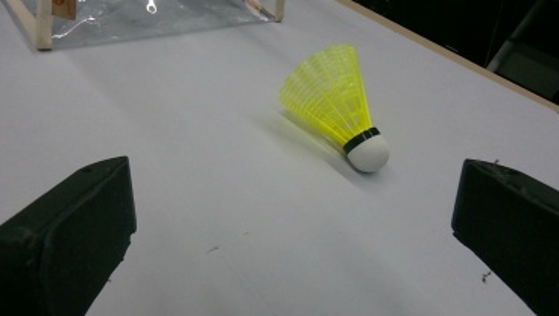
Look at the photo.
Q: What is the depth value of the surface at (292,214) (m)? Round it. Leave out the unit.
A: 0.19
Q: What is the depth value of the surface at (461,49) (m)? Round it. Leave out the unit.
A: 1.70
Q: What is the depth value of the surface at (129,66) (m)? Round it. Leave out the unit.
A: 0.26
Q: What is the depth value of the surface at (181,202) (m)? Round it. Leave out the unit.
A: 0.18
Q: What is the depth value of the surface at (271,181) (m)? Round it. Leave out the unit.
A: 0.20
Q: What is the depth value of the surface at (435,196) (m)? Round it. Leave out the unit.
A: 0.22
